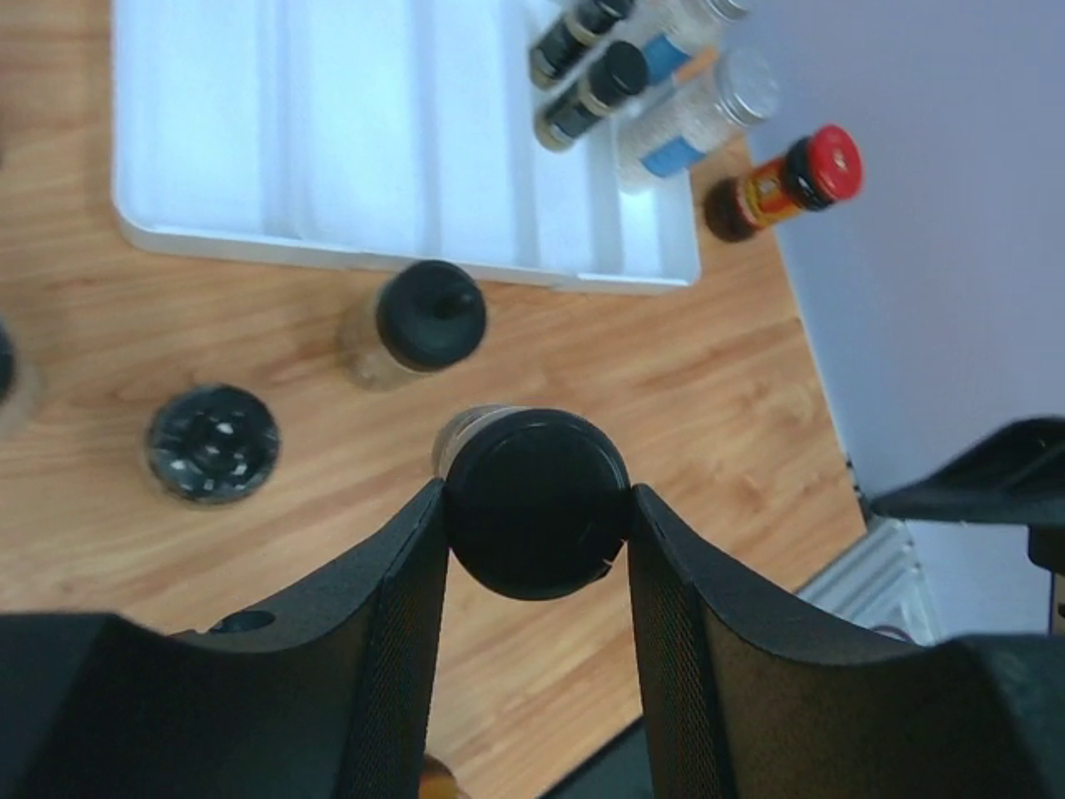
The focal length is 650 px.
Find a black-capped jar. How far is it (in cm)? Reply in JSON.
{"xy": [616, 79], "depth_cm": 46.4}
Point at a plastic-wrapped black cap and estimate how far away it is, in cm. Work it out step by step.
Position in the image: (430, 307)
Endpoints: (386, 346), (477, 285)
Apparent span = sqrt((477 - 386)**2 + (346 - 285)**2) = 110 px
Actual span ~ 6.4 cm
Depth = focal length * actual span / apparent span = 650 * 6.4 / 110 = 37.8 cm
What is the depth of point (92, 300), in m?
0.374
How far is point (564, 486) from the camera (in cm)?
13.6
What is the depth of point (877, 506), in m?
0.231
